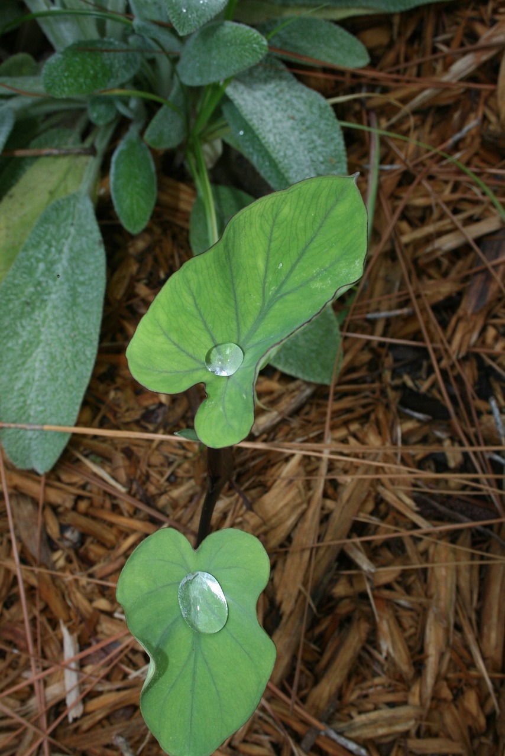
Operator: Which sits in front relative to the camera, the dark plant stem or the dry wood chip at pixel <437, 615>?
Robot: The dark plant stem is in front.
Operator: Which sits in front relative to the camera, the dew drop at pixel <203, 602> or pixel <434, 151>?
Robot: The dew drop at pixel <203, 602> is in front.
Operator: Which sits in front relative to the camera, pixel <332, 633> or the green leaf at pixel <249, 299>?
Robot: The green leaf at pixel <249, 299> is in front.
Operator: What distance is there between pixel <281, 50> and the dark plant stem at pixel <214, 485> (cm)?
Robot: My estimate is 22.2cm.
Operator: Estimate depth: pixel <348, 554>. Report lengths in cm.
Robot: Depth: 35.2cm.
Operator: how about pixel <281, 50>, is it farther than 20cm from the camera
Yes or no?
Robot: Yes.
